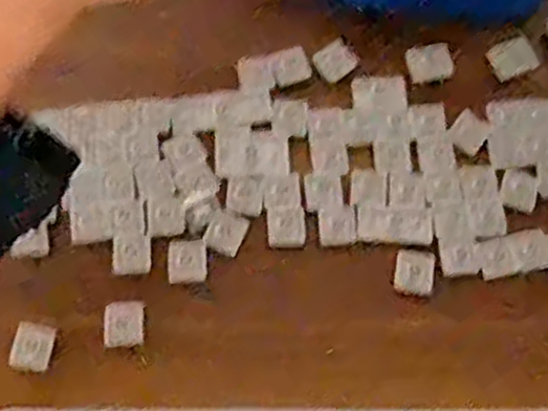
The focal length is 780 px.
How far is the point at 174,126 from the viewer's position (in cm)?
39.5

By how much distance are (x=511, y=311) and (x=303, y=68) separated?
0.16 meters

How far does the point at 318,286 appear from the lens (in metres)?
0.38

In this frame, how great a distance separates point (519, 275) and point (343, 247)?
86mm

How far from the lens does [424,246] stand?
38.3cm

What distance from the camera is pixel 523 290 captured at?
38.1 centimetres

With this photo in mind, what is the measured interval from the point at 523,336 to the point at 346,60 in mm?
164

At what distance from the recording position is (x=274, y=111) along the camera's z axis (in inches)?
15.79

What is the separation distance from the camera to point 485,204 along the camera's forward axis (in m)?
0.39

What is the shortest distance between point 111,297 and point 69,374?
4.0cm

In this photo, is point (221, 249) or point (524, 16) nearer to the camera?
point (221, 249)

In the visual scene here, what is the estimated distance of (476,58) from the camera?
1.371ft

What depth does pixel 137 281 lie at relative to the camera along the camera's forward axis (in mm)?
372

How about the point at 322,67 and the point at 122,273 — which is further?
the point at 322,67

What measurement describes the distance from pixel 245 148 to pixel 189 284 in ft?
0.24

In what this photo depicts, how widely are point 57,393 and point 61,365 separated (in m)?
0.01

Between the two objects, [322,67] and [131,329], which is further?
[322,67]

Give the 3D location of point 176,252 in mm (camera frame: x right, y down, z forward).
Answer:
(-47, 22, 376)

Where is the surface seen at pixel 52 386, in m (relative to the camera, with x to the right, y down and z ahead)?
(-0.100, 0.082, 0.354)

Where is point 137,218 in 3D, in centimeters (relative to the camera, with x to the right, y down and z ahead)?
(-6.6, 0.6, 37.9)

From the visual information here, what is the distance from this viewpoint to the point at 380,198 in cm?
38.9
